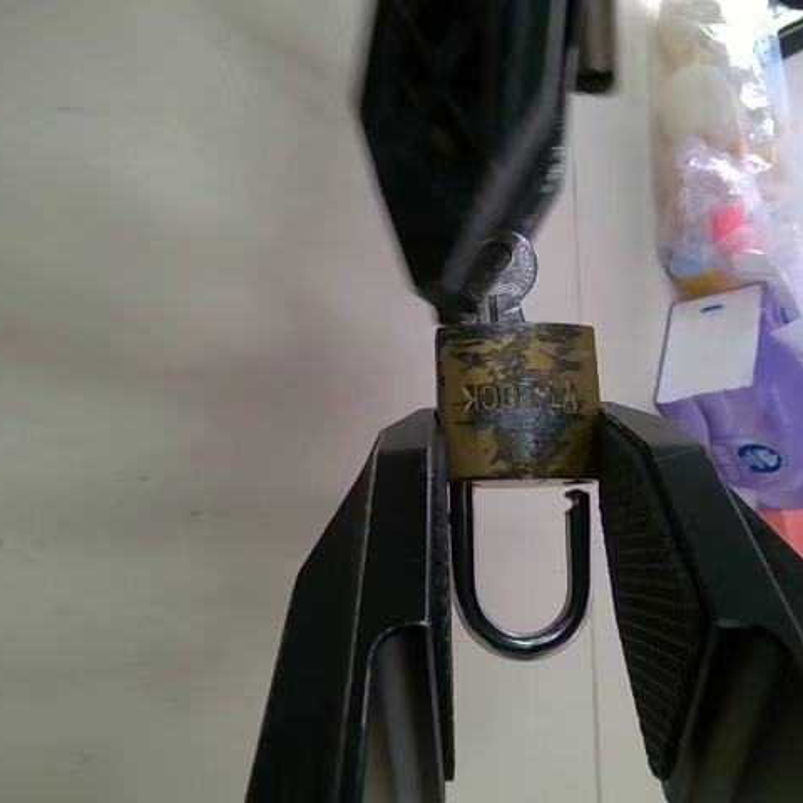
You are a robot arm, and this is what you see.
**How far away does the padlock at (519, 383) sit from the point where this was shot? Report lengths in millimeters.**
95 mm

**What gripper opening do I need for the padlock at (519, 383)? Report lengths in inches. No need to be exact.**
1 in

